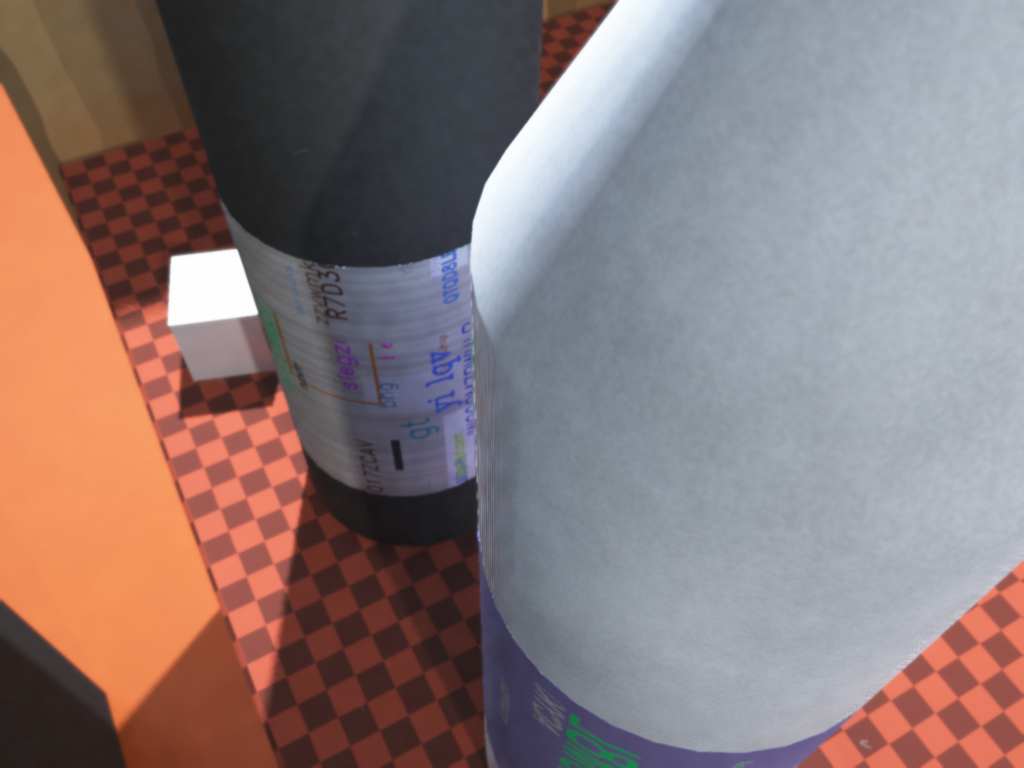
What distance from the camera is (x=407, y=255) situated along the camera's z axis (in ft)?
0.721

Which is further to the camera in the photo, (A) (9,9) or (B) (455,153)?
(A) (9,9)

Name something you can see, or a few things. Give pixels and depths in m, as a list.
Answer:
- block (216, 317): 0.363 m

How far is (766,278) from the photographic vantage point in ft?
0.271

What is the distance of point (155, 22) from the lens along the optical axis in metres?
0.496

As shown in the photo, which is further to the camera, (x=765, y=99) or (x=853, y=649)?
(x=853, y=649)

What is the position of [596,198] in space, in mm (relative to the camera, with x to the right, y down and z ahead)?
(9, -19, 93)

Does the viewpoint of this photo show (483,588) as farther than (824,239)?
Yes

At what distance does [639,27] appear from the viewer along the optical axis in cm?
9.0

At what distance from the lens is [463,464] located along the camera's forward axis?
1.011ft

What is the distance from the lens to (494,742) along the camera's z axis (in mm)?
250

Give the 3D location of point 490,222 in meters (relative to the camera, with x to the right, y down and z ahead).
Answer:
(-0.003, -0.021, 0.114)

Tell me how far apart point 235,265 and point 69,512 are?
810mm

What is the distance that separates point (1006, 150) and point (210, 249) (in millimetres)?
413

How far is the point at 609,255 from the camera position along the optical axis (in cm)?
9.2

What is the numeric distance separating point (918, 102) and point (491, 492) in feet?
0.280

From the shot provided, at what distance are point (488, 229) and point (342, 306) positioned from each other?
0.127 meters

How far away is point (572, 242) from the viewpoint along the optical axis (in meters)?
0.096
